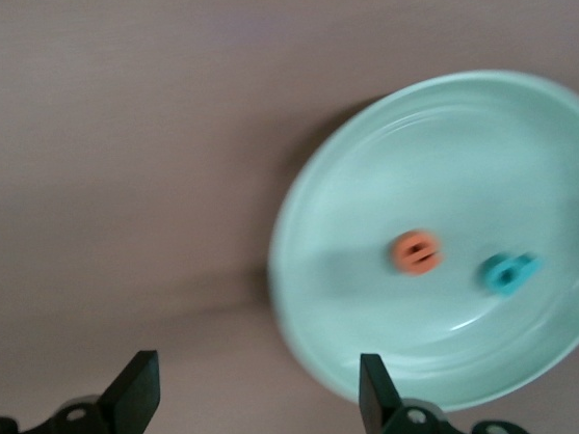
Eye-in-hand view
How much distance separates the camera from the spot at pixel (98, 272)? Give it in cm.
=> 22.8 cm.
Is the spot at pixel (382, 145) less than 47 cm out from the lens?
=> Yes.
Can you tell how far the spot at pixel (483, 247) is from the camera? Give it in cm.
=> 23.8 cm.
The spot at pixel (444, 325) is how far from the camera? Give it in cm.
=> 25.3 cm.
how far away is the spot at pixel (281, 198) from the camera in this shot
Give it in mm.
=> 223 mm.
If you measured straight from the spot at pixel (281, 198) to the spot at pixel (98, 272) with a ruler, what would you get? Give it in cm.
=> 11.3 cm.
